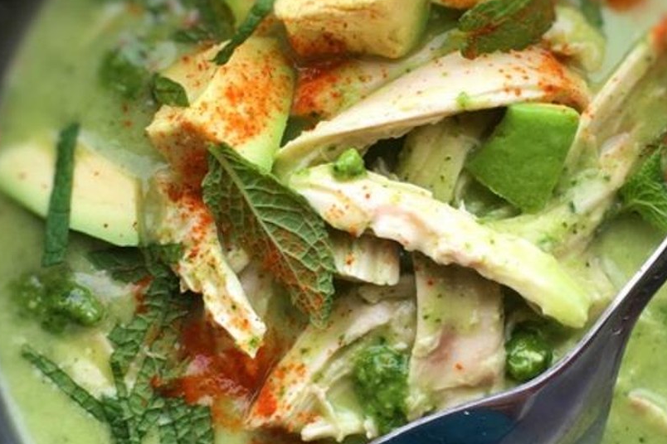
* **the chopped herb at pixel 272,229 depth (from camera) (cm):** 30.1
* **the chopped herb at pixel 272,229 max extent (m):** 0.031
